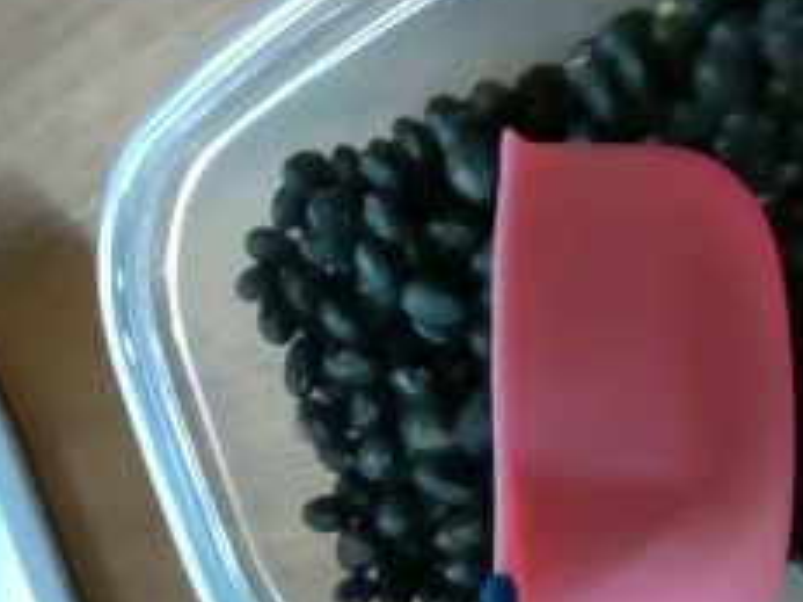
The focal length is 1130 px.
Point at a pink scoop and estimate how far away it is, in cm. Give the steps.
Pixel: (641, 328)
Edge pixels: (496, 406), (791, 395)
Apparent size = √((791 - 496)² + (406 - 395)²) = 295 px
Real size ≈ 3.7 cm
Depth = focal length × real size / apparent size = 1130 × 3.7 / 295 = 14.2 cm
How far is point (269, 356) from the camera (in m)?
0.214
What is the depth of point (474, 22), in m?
0.162
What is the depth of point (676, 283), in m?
0.137
